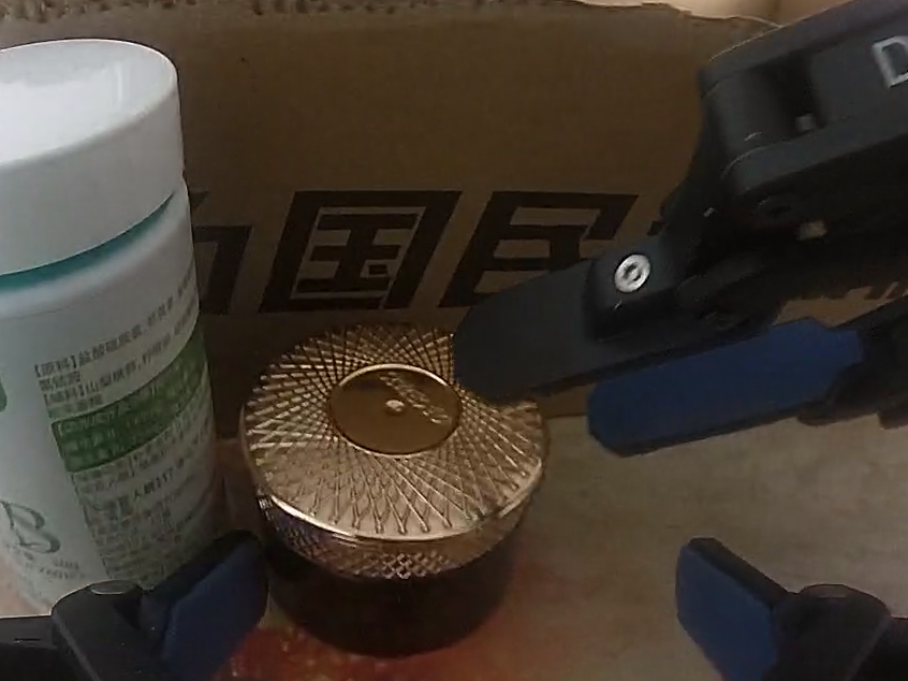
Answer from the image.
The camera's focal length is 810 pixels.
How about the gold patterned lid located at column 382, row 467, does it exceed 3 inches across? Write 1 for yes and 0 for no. 0
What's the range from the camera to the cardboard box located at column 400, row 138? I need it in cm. Approx. 14.6 centimetres.
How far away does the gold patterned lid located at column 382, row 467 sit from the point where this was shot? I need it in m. Approx. 0.131 metres.
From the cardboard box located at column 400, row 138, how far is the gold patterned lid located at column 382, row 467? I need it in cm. Approx. 6.1 centimetres.
